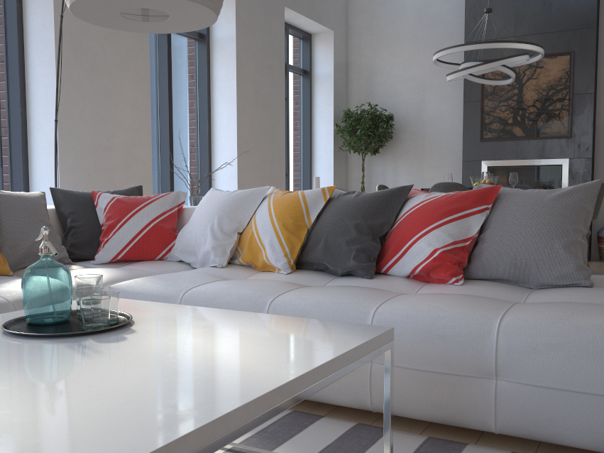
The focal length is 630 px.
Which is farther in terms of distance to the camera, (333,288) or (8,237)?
(8,237)

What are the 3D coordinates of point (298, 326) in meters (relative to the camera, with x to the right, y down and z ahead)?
(-0.01, 0.27, 1.66)

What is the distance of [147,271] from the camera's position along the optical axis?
3053 mm

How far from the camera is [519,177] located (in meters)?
7.65

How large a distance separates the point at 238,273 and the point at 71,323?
4.25ft

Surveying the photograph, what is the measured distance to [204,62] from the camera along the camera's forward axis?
22.3ft

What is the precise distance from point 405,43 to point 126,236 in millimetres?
6263

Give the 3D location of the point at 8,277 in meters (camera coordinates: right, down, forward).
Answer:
(-1.28, 0.23, 2.76)

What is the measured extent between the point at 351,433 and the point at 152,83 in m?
4.96

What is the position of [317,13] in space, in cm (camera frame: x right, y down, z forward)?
(20, -274, 821)

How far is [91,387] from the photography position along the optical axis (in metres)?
1.14

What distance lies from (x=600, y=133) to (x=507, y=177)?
117cm

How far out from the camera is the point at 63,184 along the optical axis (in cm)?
475

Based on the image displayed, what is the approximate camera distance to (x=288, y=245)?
9.59 ft

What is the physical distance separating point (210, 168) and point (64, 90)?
2.28m

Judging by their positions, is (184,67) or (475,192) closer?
(475,192)

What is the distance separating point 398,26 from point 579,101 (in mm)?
2651

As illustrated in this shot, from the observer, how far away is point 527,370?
6.05ft

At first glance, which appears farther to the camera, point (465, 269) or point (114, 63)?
point (114, 63)

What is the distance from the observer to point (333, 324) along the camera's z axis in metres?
1.69

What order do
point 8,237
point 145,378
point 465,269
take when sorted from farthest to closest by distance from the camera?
point 8,237 > point 465,269 > point 145,378

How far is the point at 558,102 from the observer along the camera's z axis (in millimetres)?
7380

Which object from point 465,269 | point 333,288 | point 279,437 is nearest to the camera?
point 279,437
